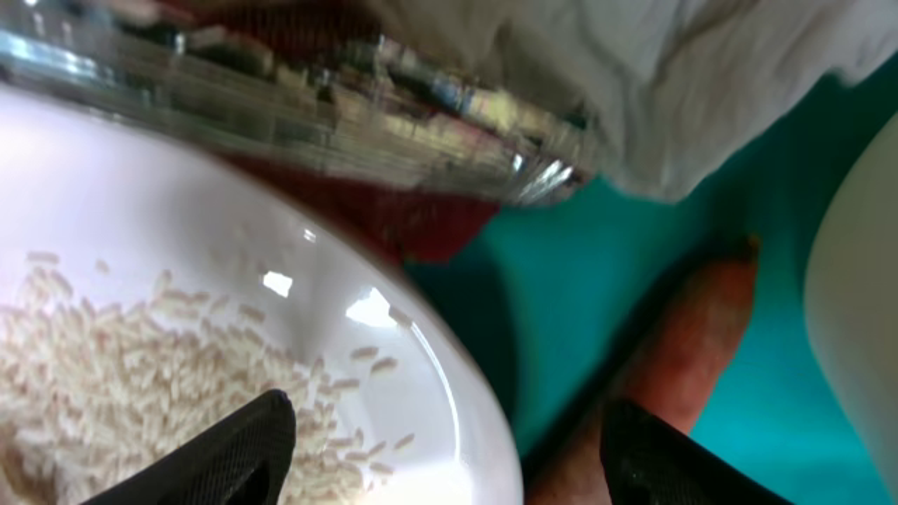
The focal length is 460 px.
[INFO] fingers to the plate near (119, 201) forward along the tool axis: 1.2 cm
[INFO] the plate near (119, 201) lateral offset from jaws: left 6.3 cm
